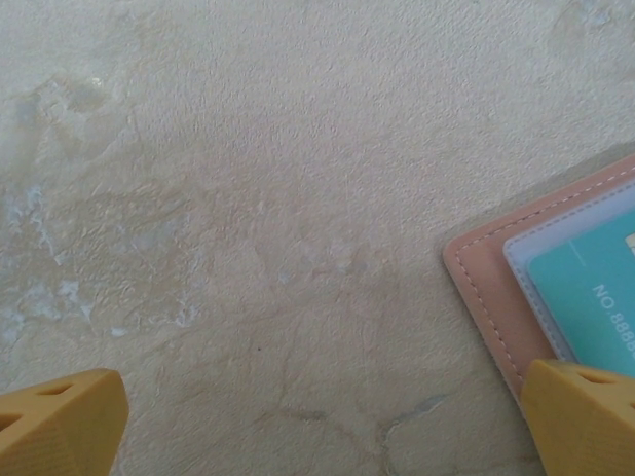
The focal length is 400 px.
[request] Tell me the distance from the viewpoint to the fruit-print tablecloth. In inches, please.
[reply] no fruit-print tablecloth visible
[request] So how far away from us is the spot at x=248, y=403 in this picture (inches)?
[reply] 4.3 in
